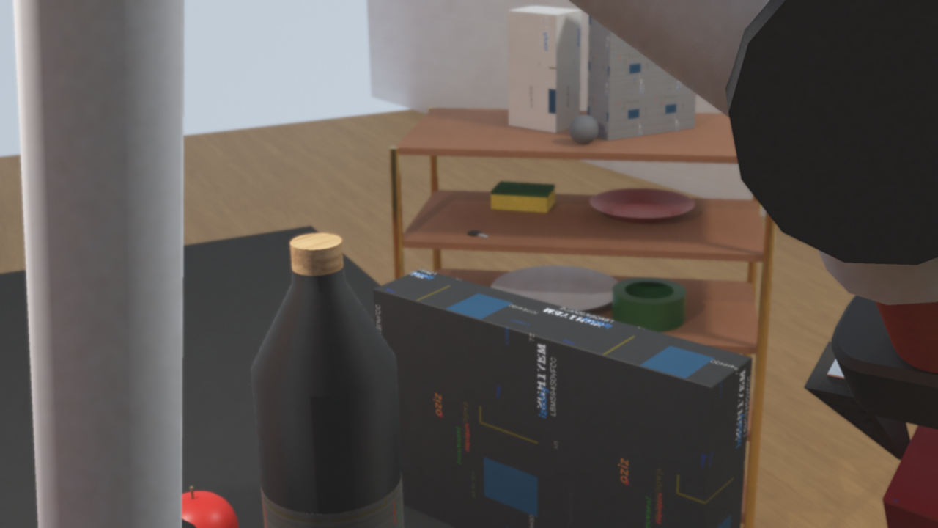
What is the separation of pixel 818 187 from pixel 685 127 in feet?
4.793

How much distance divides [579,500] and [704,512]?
0.346 feet

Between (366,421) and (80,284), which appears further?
(366,421)

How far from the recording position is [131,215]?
0.511 m

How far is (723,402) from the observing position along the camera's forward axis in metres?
0.774

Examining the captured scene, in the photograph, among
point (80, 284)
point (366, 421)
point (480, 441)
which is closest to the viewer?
point (80, 284)

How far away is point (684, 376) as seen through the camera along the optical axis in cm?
76.9

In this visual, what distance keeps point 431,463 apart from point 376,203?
10.106ft

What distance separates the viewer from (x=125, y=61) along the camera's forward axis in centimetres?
48.5

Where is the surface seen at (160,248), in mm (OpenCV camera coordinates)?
(-141, -7, 527)

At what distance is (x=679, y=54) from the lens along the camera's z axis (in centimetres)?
37.3

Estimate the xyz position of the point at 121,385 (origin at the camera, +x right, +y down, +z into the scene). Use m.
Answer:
(-0.162, 0.056, 0.537)

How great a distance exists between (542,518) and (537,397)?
0.101 metres

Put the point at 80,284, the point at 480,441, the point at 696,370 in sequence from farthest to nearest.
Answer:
1. the point at 480,441
2. the point at 696,370
3. the point at 80,284

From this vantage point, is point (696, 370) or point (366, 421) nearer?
point (366, 421)

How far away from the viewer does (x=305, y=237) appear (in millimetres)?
682

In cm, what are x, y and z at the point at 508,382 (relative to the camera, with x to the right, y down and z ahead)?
(3.0, 8.9, 86.8)

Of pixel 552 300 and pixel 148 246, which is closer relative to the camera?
pixel 148 246

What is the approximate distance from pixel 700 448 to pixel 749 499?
1073mm

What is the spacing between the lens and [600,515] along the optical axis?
0.847m

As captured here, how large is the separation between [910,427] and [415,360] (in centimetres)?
177.3

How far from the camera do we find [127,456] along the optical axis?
552 millimetres

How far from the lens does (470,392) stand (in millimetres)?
897
